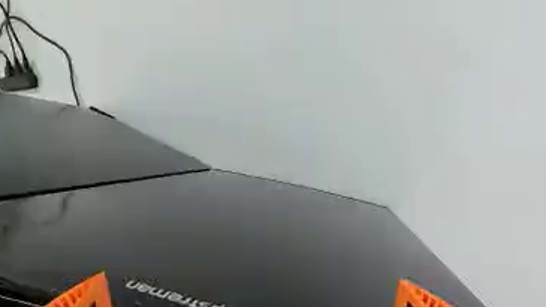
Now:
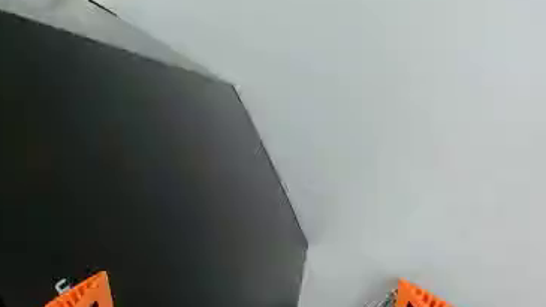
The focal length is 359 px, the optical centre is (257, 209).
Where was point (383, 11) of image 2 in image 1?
[353, 98]
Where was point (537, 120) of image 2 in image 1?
[511, 185]
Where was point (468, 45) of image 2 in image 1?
[435, 123]
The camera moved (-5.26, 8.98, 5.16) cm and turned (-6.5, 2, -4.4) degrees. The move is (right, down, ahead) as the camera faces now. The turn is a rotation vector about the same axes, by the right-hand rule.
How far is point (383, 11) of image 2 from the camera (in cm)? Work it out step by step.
In image 1: (353, 98)
Lens distortion: small
Without the rotation = (353, 98) rotated by (6.5, -2, 4.4) degrees = (353, 61)
Shift in y = 61 - 11 = 50 px
Pixels from centre = 61 - 209 = -148 px
Depth = (focal length * move down - pixels from centre * move ahead) / shift = (359 * 8.98 - (-148) * 5.16) / 50 = (3223.82 - (-763.68)) / 50 = 3987.5 / 50 = 79.8 cm
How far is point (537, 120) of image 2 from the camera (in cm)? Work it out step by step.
In image 1: (511, 185)
Lens distortion: small
Without the rotation = (511, 185) rotated by (6.5, -2, 4.4) degrees = (498, 164)
Shift in y = 164 - 120 = 44 px
Pixels from centre = 164 - 209 = -45 px
Depth = (focal length * move down - pixels from centre * move ahead) / shift = (359 * 8.98 - (-45) * 5.16) / 44 = (3223.82 - (-232.2)) / 44 = 3456.02 / 44 = 78.5 cm
